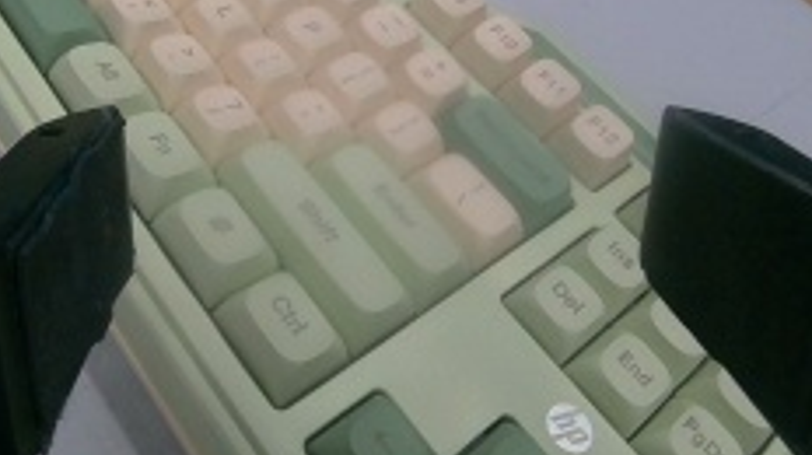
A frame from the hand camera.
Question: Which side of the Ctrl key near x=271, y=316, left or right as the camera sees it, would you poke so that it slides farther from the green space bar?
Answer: Left.

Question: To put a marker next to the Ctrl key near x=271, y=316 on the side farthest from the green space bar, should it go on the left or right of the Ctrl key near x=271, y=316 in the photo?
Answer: Right.

